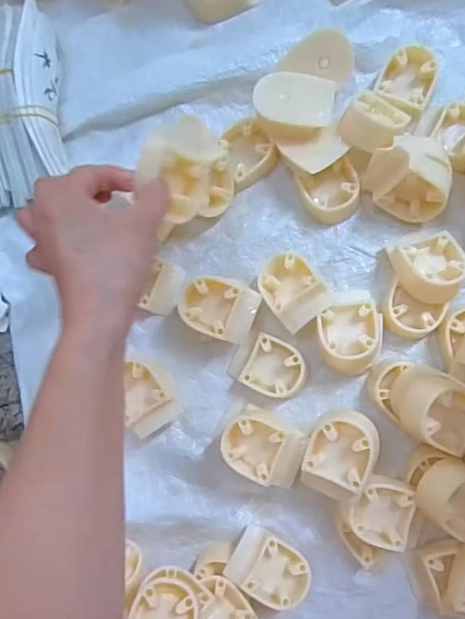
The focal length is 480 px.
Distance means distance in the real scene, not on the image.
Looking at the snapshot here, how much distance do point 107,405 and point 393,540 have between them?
23.8 cm

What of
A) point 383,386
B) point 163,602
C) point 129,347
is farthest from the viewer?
point 129,347

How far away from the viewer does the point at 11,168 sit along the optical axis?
42.5 centimetres

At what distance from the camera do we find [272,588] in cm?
36.9

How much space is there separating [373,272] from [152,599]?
0.298 meters

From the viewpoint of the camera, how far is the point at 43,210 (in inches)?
11.09

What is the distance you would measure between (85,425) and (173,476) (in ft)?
0.597

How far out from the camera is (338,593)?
37.9 centimetres

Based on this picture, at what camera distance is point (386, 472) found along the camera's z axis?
1.269 ft

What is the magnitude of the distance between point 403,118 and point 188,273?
218 millimetres

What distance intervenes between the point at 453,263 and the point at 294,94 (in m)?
0.184

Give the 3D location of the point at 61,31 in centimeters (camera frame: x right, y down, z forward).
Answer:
(-16.4, -26.6, 47.4)

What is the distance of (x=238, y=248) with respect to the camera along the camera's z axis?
0.422m

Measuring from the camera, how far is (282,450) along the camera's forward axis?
35.6 centimetres

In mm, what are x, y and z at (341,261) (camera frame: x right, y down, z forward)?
(93, -41, 409)

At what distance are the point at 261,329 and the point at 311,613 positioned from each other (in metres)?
0.234

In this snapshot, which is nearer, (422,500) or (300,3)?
(422,500)

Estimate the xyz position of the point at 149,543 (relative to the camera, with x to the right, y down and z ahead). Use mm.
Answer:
(-69, 196, 394)

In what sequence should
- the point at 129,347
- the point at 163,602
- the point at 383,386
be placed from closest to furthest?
1. the point at 163,602
2. the point at 383,386
3. the point at 129,347

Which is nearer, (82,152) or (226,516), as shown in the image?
(226,516)

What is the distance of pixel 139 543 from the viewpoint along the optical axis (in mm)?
391

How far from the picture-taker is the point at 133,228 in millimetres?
274

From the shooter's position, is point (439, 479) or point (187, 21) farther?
point (187, 21)
